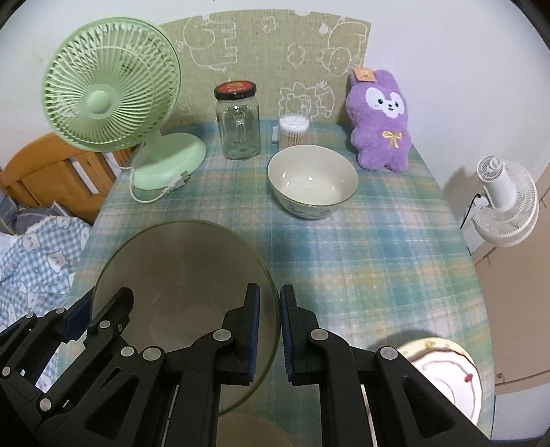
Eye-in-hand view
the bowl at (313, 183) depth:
34 centimeters
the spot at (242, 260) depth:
14 centimeters
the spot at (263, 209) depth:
34 centimeters
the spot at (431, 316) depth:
24 centimeters
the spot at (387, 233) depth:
32 centimeters
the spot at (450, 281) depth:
27 centimeters
